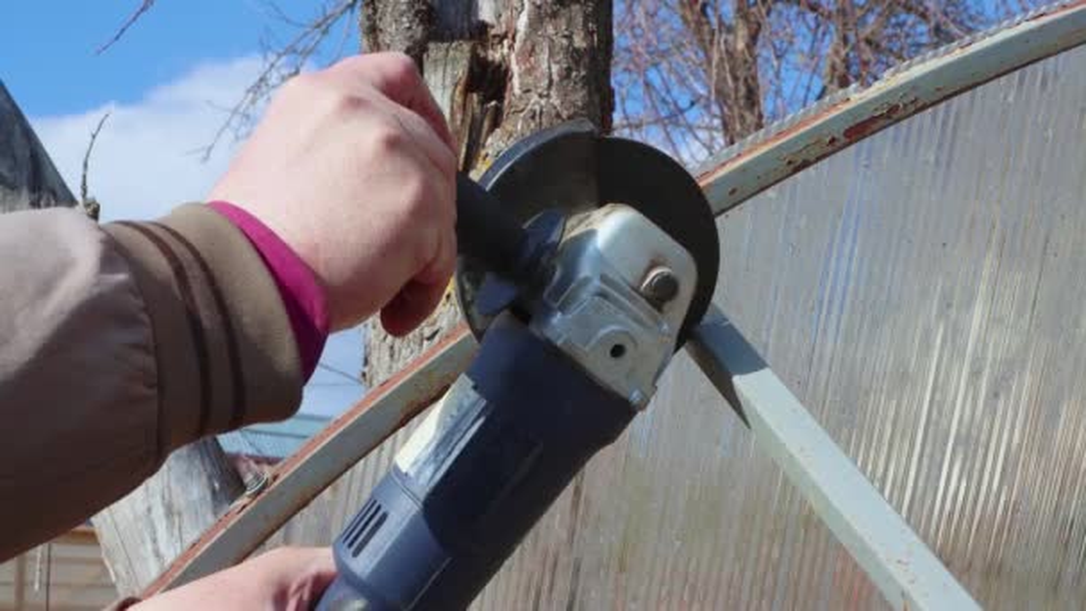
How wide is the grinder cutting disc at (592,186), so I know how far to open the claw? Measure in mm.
127 millimeters.

